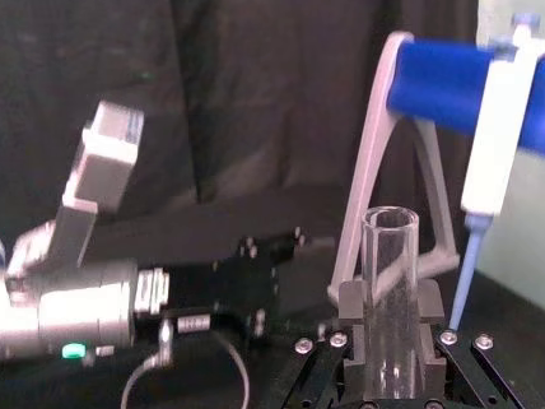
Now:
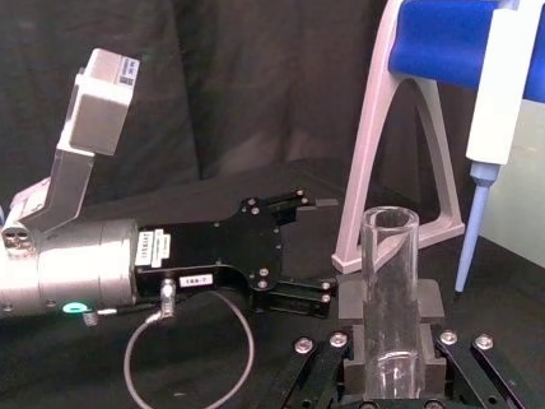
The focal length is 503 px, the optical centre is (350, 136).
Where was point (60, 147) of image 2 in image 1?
[65, 200]
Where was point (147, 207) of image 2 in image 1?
[146, 234]
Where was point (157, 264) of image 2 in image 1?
[155, 306]
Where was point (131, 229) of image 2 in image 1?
[131, 271]
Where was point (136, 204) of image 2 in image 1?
[135, 230]
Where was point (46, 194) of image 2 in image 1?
[49, 243]
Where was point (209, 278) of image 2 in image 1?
[207, 319]
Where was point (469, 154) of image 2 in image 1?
[463, 203]
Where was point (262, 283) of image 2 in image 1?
[259, 327]
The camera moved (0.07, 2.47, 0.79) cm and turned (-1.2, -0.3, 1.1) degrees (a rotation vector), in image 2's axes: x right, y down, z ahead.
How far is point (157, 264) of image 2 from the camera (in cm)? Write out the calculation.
Same point in image 1: (155, 306)
Lens distortion: small
With the camera's turn undone = (155, 306) rotated by (1.2, 0.3, -1.1) degrees = (163, 298)
Shift in y = 298 - 264 = 34 px
Pixels from centre = 298 - 136 = 162 px
Depth = (focal length · move down - pixels from centre · move ahead) / shift = (503 · 2.47 - 162 · 0.79) / 34 = (1242.41 - 127.98) / 34 = 1114.43 / 34 = 32.8 cm
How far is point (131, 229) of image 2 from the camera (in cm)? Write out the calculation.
Same point in image 1: (131, 271)
Lens distortion: small
With the camera's turn undone = (131, 271) rotated by (1.2, 0.3, -1.1) degrees = (138, 264)
Shift in y = 264 - 229 = 35 px
Pixels from centre = 264 - 136 = 128 px
Depth = (focal length · move down - pixels from centre · move ahead) / shift = (503 · 2.47 - 128 · 0.79) / 35 = (1242.41 - 101.12) / 35 = 1141.29 / 35 = 32.6 cm
